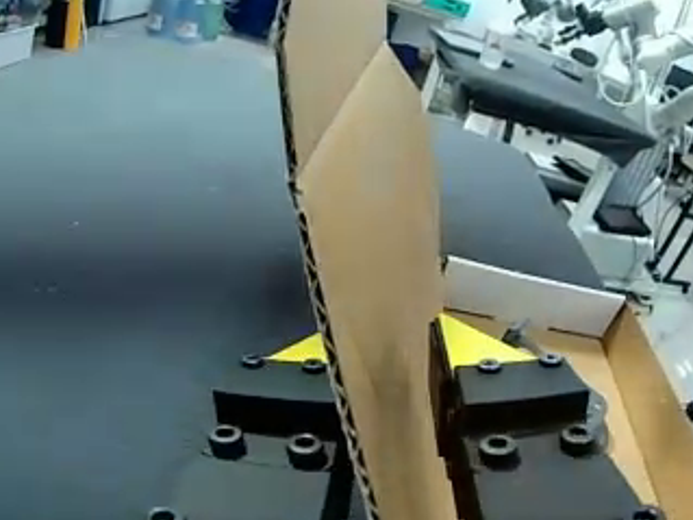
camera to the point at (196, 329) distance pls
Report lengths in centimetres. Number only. 23.7
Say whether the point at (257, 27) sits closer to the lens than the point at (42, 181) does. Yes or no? no
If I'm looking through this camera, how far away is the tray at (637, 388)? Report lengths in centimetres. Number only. 24.3
